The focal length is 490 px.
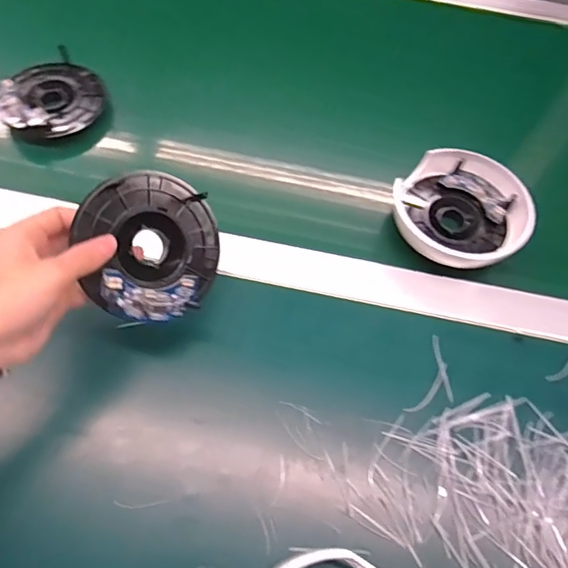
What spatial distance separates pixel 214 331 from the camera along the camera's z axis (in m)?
0.380

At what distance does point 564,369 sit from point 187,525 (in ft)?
1.021

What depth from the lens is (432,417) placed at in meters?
0.363

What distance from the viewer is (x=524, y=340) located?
0.402 metres

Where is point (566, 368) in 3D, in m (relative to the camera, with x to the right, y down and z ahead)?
(0.228, 0.068, 0.391)

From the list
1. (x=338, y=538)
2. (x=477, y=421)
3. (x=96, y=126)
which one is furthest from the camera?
(x=96, y=126)

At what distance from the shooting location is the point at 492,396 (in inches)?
14.76

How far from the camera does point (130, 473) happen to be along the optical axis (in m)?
0.334

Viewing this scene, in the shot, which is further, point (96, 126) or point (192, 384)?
point (96, 126)

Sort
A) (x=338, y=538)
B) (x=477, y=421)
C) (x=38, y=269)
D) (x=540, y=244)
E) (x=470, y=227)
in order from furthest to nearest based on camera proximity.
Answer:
1. (x=540, y=244)
2. (x=470, y=227)
3. (x=477, y=421)
4. (x=338, y=538)
5. (x=38, y=269)

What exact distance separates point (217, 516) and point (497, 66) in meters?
0.835

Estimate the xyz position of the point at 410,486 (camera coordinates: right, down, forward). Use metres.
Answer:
(0.089, 0.142, 0.340)

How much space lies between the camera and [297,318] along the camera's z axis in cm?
37.4

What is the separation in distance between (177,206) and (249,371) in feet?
0.440

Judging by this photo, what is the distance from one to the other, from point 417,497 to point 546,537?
0.090 m

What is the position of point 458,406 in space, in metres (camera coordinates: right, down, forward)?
(0.132, 0.093, 0.369)

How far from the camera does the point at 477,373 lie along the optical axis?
1.264 ft

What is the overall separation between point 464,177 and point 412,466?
26.1 cm

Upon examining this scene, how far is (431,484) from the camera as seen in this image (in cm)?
34.2

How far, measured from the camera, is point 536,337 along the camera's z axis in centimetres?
39.9

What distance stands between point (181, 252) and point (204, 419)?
0.124 metres

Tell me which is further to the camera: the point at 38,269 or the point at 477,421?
the point at 477,421

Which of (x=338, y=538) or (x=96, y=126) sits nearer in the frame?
(x=338, y=538)
